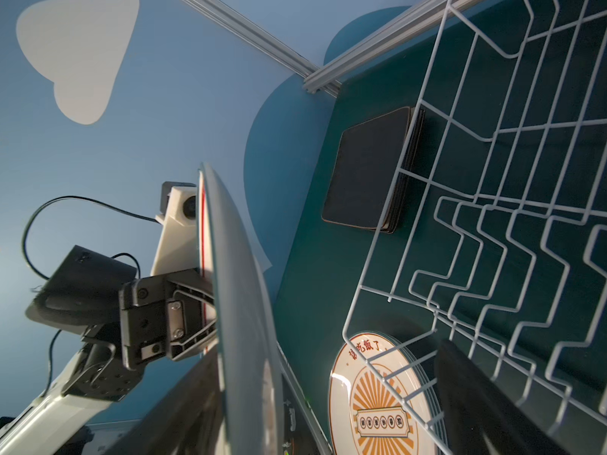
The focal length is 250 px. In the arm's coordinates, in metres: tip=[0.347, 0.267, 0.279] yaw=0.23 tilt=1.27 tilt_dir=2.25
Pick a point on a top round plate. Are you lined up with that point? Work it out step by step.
Top round plate: pixel (373, 427)
Going straight down, the gripper lands at: (562, 367)
Error right in the picture ≈ -0.245 m
Error up in the picture ≈ -0.061 m
Picture right, in the arm's axes = (cos(yaw), sin(yaw)) = (cos(0.23), sin(0.23)) = (0.974, 0.228)
Picture up, in the arm's axes = (-sin(yaw), cos(yaw)) = (-0.228, 0.974)
Move = error right · picture right + error up · picture up = -0.245 · (0.974, 0.228) + (-0.061) · (-0.228, 0.974) = (-0.225, -0.115) m
New position = tip + move = (0.347, 0.267) + (-0.225, -0.115) = (0.122, 0.152) m
Distance to move = √((-0.225)² + (-0.115)²) = 0.253 m
Lined up (within 0.02 m)? 0.253 ≥ 0.02, so no
